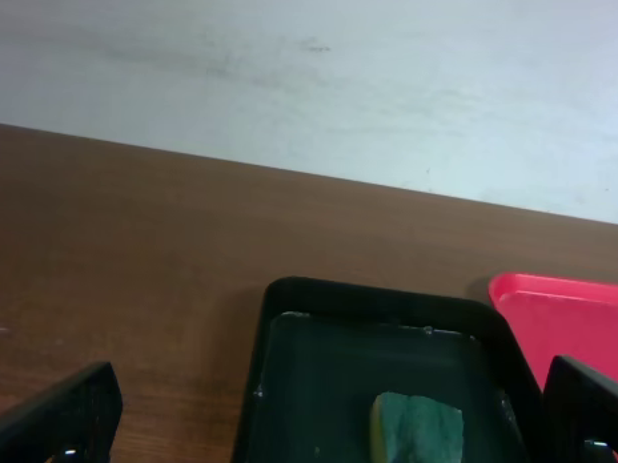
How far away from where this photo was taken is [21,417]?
0.235 ft

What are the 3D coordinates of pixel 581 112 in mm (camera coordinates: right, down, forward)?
(367, -161, 556)

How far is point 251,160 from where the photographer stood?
2.072 feet

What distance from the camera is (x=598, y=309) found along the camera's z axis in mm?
427

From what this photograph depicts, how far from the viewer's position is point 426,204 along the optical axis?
597 millimetres

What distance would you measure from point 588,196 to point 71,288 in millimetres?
663

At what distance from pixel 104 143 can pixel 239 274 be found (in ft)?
1.157

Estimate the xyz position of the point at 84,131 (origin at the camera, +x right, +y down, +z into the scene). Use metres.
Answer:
(-0.318, -0.143, 0.631)

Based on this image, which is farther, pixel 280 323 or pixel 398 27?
pixel 398 27

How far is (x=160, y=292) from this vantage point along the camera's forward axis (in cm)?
37.1

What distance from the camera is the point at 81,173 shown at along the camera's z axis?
535 millimetres

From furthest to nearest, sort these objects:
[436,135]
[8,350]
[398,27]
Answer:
[436,135], [398,27], [8,350]

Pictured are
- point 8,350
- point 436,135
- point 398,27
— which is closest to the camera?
point 8,350

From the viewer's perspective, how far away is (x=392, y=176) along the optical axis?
0.626 m

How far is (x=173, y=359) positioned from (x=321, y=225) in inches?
9.59

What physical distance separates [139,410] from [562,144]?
59.9 cm

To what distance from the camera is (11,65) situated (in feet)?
1.949

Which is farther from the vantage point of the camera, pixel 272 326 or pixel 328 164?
pixel 328 164

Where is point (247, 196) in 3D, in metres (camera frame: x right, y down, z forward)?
(-0.076, -0.044, 0.543)

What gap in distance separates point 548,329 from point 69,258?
1.443ft

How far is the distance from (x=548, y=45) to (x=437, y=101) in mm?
149

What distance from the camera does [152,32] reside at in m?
0.558

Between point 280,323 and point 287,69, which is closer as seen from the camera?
point 280,323
